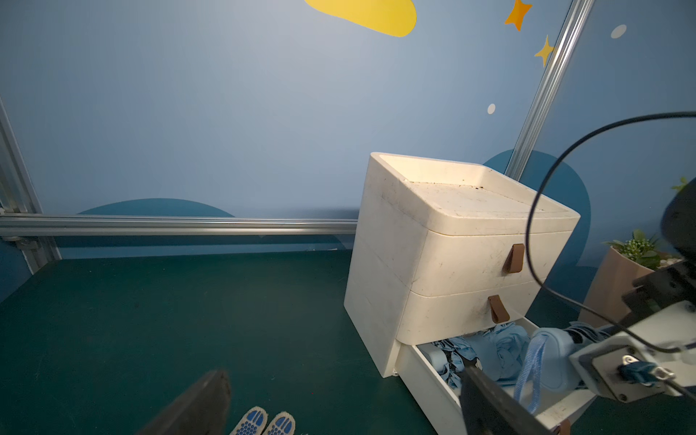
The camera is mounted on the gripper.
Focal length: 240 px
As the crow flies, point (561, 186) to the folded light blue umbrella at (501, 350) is 563 mm.
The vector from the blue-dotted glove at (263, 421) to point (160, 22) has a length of 575 mm.
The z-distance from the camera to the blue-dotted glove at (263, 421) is 280 mm.
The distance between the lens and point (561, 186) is 668 mm.
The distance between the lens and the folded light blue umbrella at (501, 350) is 352 mm.
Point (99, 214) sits 486 mm from the camera.
